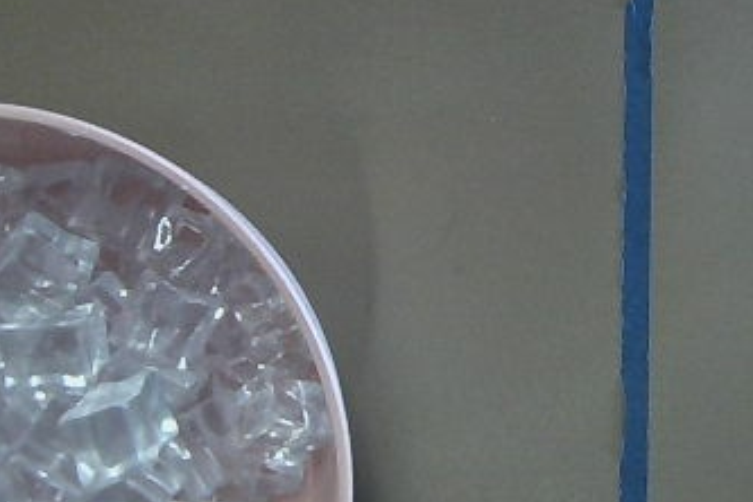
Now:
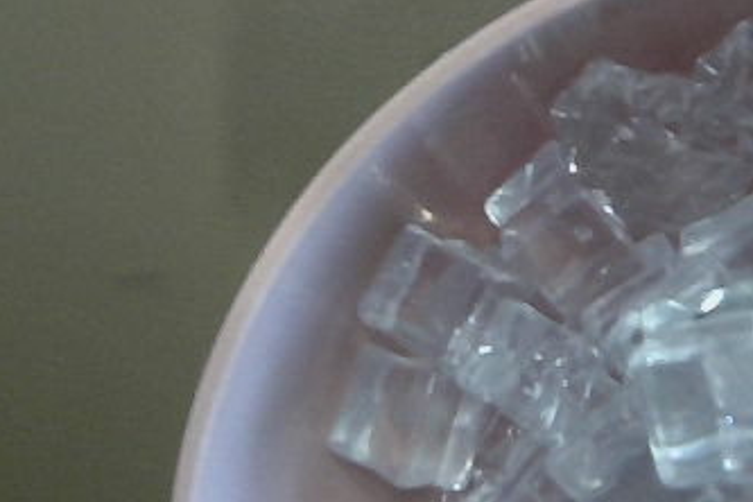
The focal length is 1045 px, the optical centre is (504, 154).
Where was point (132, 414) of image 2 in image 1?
out of view
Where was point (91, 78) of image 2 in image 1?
out of view
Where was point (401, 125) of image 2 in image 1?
out of view
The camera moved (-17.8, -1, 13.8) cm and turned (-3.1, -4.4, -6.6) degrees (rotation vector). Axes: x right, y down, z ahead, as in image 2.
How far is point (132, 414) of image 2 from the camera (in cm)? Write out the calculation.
In image 1: out of view, so can't triangulate
Depth by eye ≈ 25.9 cm
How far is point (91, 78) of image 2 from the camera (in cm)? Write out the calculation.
In image 1: out of view, so can't triangulate
Depth by eye ≈ 25.2 cm
